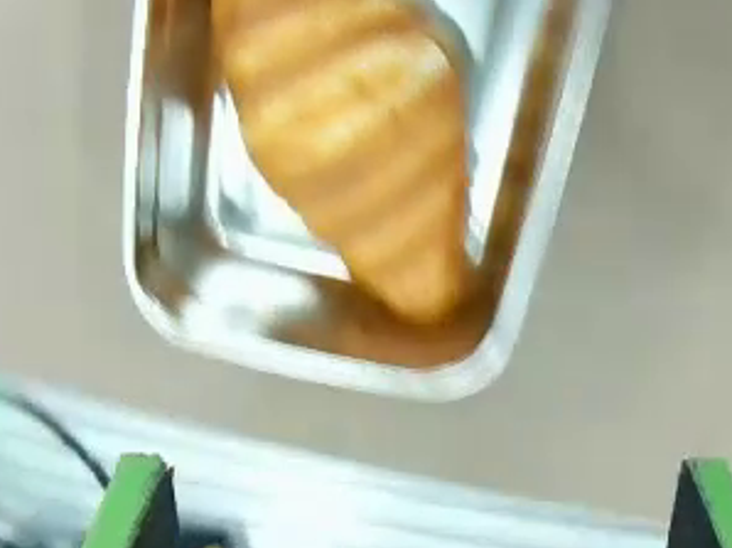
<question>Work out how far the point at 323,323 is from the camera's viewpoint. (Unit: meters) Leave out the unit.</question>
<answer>0.304</answer>
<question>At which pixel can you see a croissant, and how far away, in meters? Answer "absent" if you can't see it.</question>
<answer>350,111, 0.260 m</answer>
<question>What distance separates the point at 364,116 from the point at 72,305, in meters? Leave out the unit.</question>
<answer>0.179</answer>
